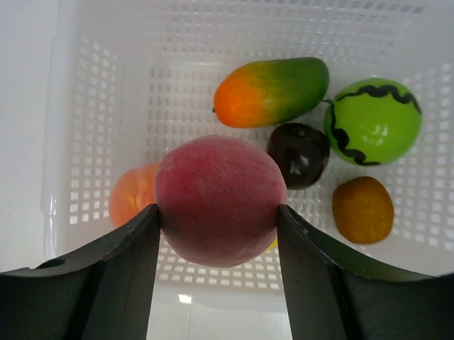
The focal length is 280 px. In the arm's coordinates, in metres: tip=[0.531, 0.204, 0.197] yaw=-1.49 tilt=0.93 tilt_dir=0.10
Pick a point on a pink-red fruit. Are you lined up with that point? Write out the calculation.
Pink-red fruit: at (220, 200)
Spot straight below the gripper: (220, 209)
Gap right in the picture ≈ 0.001 m
Gap up in the picture ≈ 0.006 m
Picture right, in the arm's axes = (cos(yaw), sin(yaw)) = (cos(-1.49), sin(-1.49)) = (0.081, -0.997)
Picture up, in the arm's axes = (-sin(yaw), cos(yaw)) = (0.997, 0.081)
Move = gap right × picture right + gap up × picture up = 0.001 × (0.081, -0.997) + 0.006 × (0.997, 0.081) = (0.006, -0.001) m
Target = tip + move = (0.531, 0.204) + (0.006, -0.001) = (0.537, 0.203) m
Distance to move = √(0.006² + (-0.001)²) = 0.006 m
Lined up (within 0.02 m)? 0.006 < 0.02, so yes
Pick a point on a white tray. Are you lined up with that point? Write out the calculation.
White tray: at (106, 85)
Spot straight below the gripper: (220, 209)
Gap right in the picture ≈ -0.111 m
Gap up in the picture ≈ 0.106 m
Picture right, in the arm's axes = (cos(yaw), sin(yaw)) = (cos(-1.49), sin(-1.49)) = (0.081, -0.997)
Picture up, in the arm's axes = (-sin(yaw), cos(yaw)) = (0.997, 0.081)
Move = gap right × picture right + gap up × picture up = -0.111 × (0.081, -0.997) + 0.106 × (0.997, 0.081) = (0.097, 0.119) m
Target = tip + move = (0.531, 0.204) + (0.097, 0.119) = (0.628, 0.323) m
Distance to move = √(0.097² + 0.119²) = 0.154 m
Lined up (within 0.02 m)? 0.154 ≥ 0.02, so no
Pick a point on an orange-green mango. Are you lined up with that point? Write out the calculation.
Orange-green mango: at (273, 88)
Spot straight below the gripper: (220, 209)
Gap right in the picture ≈ 0.044 m
Gap up in the picture ≈ 0.102 m
Picture right, in the arm's axes = (cos(yaw), sin(yaw)) = (cos(-1.49), sin(-1.49)) = (0.081, -0.997)
Picture up, in the arm's axes = (-sin(yaw), cos(yaw)) = (0.997, 0.081)
Move = gap right × picture right + gap up × picture up = 0.044 × (0.081, -0.997) + 0.102 × (0.997, 0.081) = (0.105, -0.036) m
Target = tip + move = (0.531, 0.204) + (0.105, -0.036) = (0.636, 0.168) m
Distance to move = √(0.105² + (-0.036)²) = 0.111 m
Lined up (within 0.02 m)? 0.111 ≥ 0.02, so no
